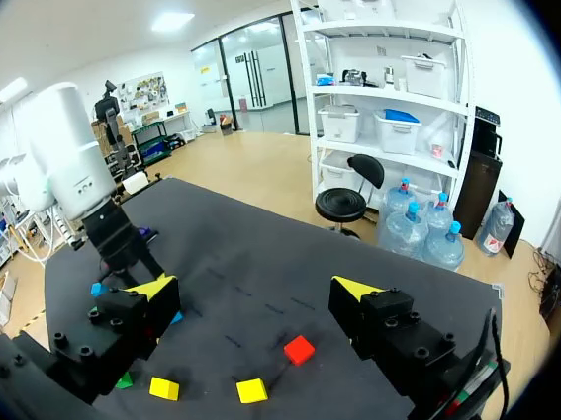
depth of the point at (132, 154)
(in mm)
Maybe 2525 millimeters.
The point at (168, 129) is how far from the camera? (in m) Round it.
3.63 meters from the camera.
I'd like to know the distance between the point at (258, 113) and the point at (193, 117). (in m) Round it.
About 1.60 meters, straight-line.
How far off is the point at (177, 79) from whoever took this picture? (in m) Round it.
It's roughly 3.39 meters from the lens.
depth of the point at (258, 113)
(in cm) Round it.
I'd estimate 355 centimeters.
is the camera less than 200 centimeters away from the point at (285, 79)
nope
